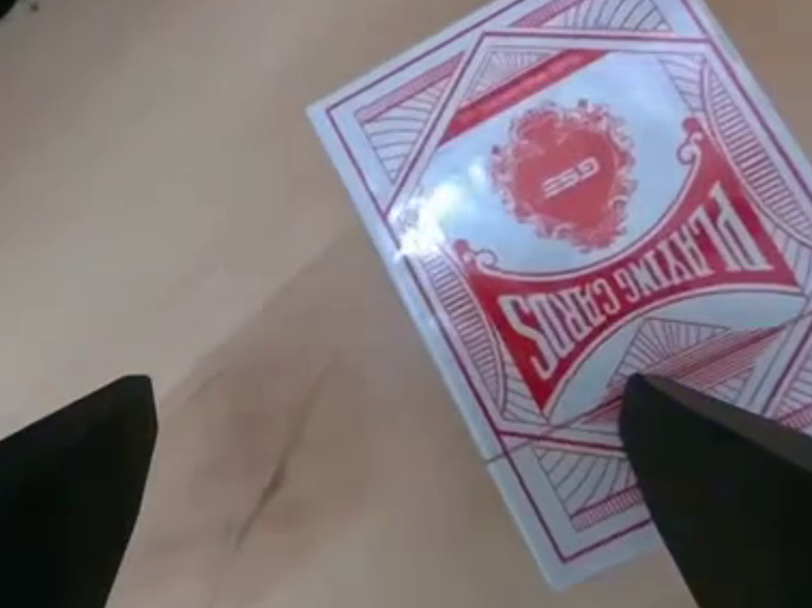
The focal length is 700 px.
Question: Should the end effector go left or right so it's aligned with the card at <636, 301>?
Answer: It's right for the card at <636, 301>.

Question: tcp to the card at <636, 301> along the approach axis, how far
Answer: 1.2 cm along the approach axis.

